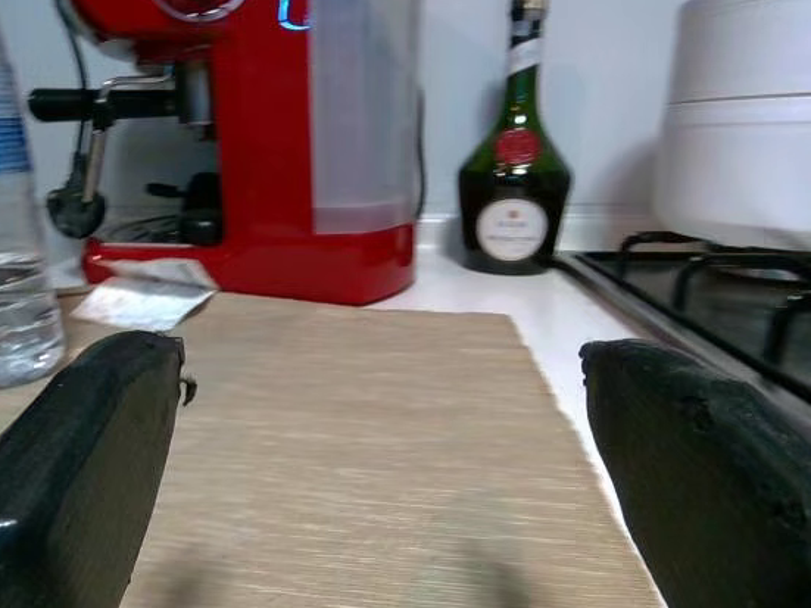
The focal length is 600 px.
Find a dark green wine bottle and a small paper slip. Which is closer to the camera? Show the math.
Dark green wine bottle: pixel (514, 180), depth ≈ 48.8 cm
Small paper slip: pixel (152, 295), depth ≈ 39.6 cm
Depths: 39.6 < 48.8
Closer: small paper slip
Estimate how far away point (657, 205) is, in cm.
45.6
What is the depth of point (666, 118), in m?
0.441
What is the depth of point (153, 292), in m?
0.400
